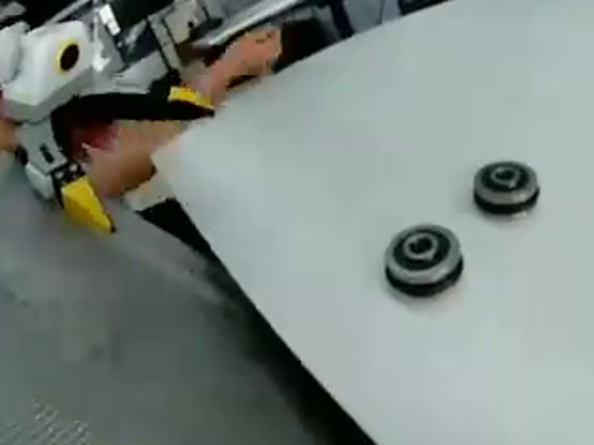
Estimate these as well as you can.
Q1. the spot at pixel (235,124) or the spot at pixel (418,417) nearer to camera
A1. The spot at pixel (418,417).

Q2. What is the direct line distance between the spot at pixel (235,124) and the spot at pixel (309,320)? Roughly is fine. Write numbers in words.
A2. Three hundred eighty-seven millimetres.

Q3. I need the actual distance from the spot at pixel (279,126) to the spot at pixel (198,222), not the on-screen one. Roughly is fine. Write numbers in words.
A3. One hundred sixty-three millimetres.

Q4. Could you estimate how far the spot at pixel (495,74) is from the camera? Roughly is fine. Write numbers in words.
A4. Three hundred sixty-nine millimetres.

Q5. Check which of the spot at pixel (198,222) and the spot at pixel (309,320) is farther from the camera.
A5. The spot at pixel (198,222).

